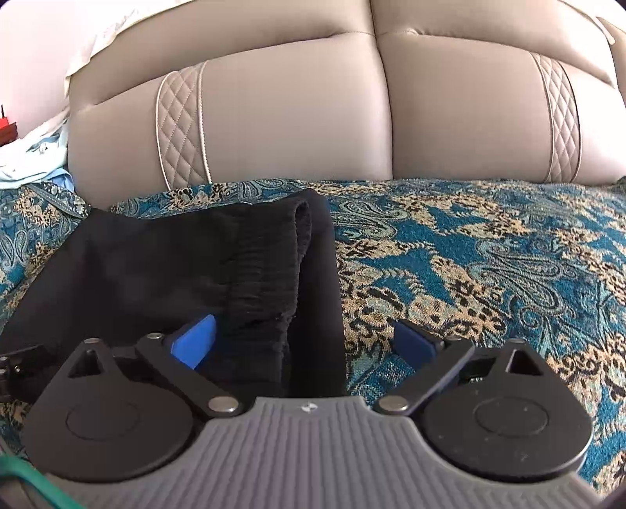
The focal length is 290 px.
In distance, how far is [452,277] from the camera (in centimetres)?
18.7

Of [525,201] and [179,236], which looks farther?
[525,201]

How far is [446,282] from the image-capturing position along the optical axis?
0.185 meters

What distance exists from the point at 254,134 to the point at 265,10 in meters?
0.229

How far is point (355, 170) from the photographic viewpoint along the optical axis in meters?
0.420

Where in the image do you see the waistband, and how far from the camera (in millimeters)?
[266,266], 164 millimeters

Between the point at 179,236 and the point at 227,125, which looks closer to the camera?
the point at 179,236

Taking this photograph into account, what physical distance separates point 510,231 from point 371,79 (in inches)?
11.80

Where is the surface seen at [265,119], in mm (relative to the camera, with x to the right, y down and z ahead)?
(-64, -188, 392)

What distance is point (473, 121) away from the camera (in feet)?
1.194

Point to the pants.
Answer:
(157, 274)

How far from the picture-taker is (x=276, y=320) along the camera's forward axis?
128mm

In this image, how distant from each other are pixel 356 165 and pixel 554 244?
295 millimetres

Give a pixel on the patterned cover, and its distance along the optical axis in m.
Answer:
[489, 266], 0.188 m

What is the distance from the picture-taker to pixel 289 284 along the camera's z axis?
146mm

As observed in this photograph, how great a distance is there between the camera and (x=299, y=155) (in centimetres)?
41.1

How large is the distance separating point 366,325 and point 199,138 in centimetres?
37.7

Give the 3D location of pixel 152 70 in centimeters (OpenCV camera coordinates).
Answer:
(-28.9, -33.0, 40.6)

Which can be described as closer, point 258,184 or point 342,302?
point 342,302

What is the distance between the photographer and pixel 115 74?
0.405 meters
